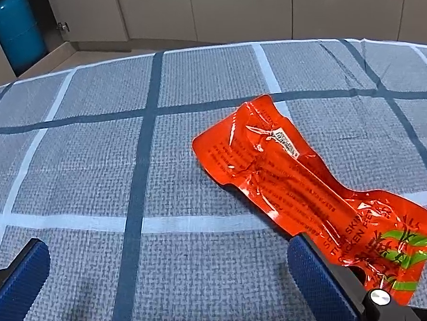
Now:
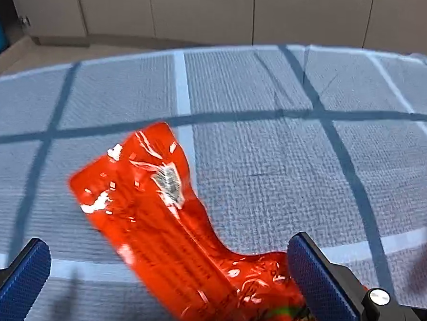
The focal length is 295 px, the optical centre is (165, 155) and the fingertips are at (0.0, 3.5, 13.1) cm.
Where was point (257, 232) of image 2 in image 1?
[354, 183]
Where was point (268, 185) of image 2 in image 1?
[356, 146]
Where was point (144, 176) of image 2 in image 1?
[259, 138]
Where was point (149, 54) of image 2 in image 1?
[227, 45]
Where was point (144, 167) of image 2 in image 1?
[258, 132]
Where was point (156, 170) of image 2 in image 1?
[268, 133]
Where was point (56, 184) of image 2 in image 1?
[170, 152]
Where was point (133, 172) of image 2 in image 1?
[249, 135]
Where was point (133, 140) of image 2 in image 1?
[244, 110]
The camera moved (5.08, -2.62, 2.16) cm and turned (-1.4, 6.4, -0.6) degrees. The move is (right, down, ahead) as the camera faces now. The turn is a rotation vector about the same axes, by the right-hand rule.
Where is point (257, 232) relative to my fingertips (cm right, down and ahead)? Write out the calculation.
Match in image 1: (354, 183)
Lens distortion: large, but it mostly cancels out here
Corrected for the turn = (354, 183) rotated by (1.4, -6.4, 0.6) degrees = (310, 176)
Shift in y = 176 - 232 = -56 px
Pixels from centre = 176 - 155 = 21 px
Depth = (focal length · move down - pixels from centre · move ahead) / shift = (295 · (-2.62) - 21 · 2.16) / (-56) = (-772.9 - 45.36) / (-56) = -818.26 / (-56) = 14.6 cm
Right of the camera ≈ 4.8 cm
Down from the camera ≈ 4.0 cm
From the fingertips = (right, down, depth) - fingertips = (4.8, 4.0, 14.6) - (0.0, 3.5, 13.1) = (4.8, 0.5, 1.5) cm
Is that point where the fingertips would close? maybe
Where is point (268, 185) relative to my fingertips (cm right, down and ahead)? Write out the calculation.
Match in image 1: (356, 146)
Lens distortion: too large to triangulate
Depth ≈ 16.2 cm
Right of the camera ≈ 5.9 cm
Down from the camera ≈ 1.7 cm
From the fingertips = (right, down, depth) - fingertips = (5.9, 1.7, 16.2) - (0.0, 3.5, 13.1) = (5.9, -1.8, 3.1) cm
Is that point where the fingertips would close? no
